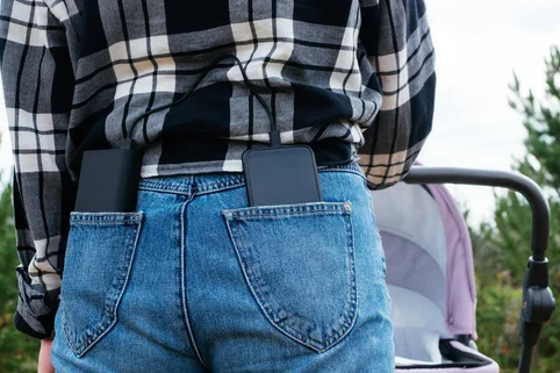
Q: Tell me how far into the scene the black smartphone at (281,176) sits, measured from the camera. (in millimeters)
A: Roughly 1206 mm.
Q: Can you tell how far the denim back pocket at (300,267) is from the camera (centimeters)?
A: Roughly 118.7 cm.
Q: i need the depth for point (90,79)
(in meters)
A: Roughly 1.305 m.
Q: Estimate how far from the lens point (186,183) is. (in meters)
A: Roughly 1.220 m.
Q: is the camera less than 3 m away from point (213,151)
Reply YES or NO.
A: YES.
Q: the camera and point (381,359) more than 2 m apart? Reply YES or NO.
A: NO.
